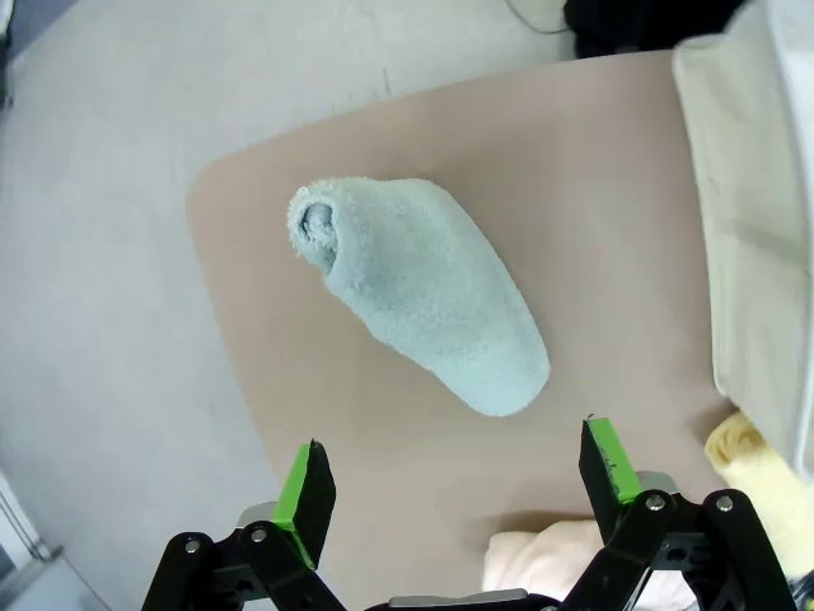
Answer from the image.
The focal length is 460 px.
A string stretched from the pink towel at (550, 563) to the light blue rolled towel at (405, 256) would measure 12.1 in.
